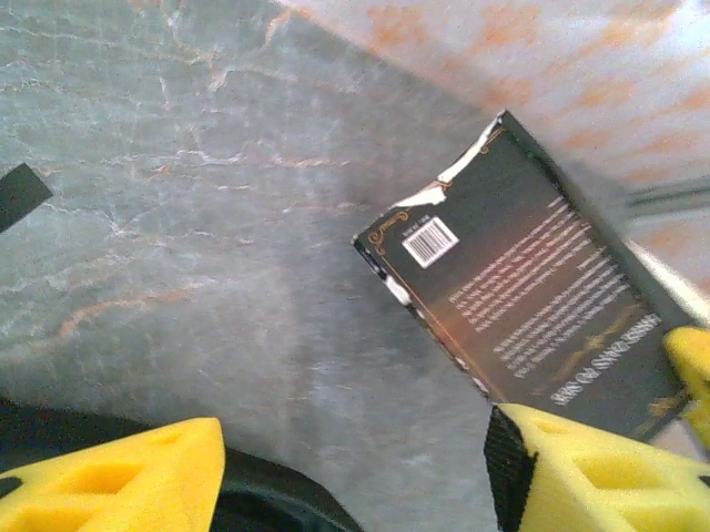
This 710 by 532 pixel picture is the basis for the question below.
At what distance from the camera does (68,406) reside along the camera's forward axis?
26.8cm

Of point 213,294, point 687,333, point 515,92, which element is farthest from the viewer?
point 515,92

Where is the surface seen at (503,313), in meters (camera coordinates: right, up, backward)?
(0.098, -0.029, -0.277)

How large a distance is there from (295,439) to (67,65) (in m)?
0.308

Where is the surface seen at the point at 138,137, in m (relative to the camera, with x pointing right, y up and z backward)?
(-0.145, 0.089, -0.297)

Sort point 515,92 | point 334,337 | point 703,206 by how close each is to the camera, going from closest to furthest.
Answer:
point 334,337
point 515,92
point 703,206

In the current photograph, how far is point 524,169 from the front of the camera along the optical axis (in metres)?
0.291

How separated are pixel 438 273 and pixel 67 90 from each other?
267mm

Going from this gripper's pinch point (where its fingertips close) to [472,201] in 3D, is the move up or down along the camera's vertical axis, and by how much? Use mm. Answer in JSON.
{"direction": "up", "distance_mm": 79}

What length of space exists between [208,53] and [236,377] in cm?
24.4

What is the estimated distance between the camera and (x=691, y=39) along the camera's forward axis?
0.348m

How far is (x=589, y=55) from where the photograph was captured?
381 mm

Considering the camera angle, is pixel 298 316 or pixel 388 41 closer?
pixel 298 316

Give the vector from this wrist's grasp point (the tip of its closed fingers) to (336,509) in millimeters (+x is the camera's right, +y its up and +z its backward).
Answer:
(-9, -109, -164)

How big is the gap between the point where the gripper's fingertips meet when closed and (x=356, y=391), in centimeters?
29.2

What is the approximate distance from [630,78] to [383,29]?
0.235 metres

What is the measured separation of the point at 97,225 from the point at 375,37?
0.929 ft

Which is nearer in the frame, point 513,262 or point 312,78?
point 513,262

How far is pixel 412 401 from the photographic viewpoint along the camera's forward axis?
0.406 m

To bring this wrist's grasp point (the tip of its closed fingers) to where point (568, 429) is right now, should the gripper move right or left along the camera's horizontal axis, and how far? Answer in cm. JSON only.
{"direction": "right", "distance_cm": 3.8}

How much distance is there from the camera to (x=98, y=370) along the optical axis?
0.911 ft

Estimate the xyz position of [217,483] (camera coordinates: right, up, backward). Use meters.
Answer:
(-0.027, -0.045, -0.090)

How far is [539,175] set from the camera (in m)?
0.289

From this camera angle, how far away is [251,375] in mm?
329

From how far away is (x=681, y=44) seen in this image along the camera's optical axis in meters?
0.355

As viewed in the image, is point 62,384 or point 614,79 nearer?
point 62,384

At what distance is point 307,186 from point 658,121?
0.391 metres
